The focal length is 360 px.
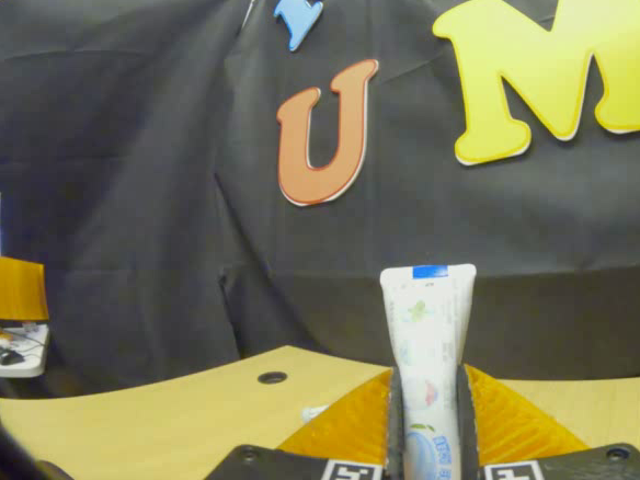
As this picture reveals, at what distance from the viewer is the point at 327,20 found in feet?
2.252

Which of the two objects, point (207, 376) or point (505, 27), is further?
point (207, 376)

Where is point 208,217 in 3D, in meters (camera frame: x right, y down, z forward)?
(-0.347, -0.070, 1.048)

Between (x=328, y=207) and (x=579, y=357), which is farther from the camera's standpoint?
(x=328, y=207)

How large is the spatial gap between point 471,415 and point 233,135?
1011 millimetres

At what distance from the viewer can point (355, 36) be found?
24.03 inches

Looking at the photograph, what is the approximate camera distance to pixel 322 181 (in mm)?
667

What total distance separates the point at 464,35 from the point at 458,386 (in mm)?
515

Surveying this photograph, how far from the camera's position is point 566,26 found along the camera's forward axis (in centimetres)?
28.7

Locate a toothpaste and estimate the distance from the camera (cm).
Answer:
[427, 340], 13.1 cm

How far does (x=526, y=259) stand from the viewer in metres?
0.356

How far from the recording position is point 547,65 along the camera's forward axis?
1.030ft

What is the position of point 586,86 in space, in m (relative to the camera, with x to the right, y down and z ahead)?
(0.293, -0.206, 0.282)

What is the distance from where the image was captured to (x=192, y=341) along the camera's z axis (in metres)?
0.976

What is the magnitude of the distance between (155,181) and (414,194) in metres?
0.800

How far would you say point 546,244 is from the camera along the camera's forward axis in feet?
1.106

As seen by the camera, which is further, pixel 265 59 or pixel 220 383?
pixel 265 59

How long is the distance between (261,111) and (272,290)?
513 millimetres
